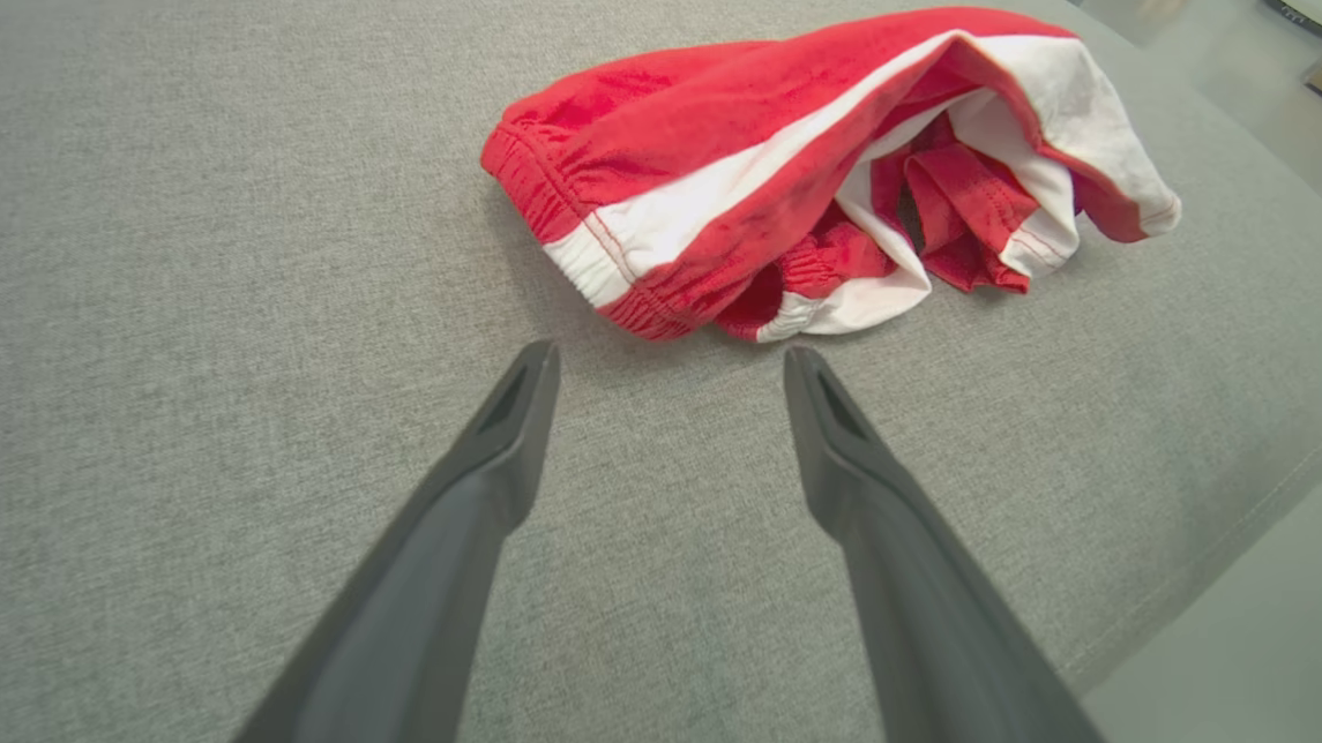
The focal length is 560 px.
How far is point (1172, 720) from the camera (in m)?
0.199
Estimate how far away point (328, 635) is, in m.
0.057
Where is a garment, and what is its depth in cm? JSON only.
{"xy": [712, 169], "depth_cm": 15.9}
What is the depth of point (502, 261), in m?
0.198
